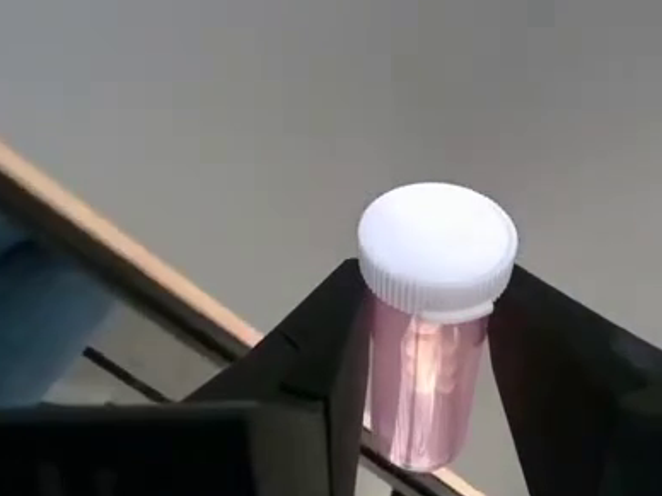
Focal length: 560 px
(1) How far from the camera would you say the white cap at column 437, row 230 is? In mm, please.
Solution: It's roughly 91 mm from the lens.
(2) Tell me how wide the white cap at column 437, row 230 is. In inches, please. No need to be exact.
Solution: Approximately 1 in.
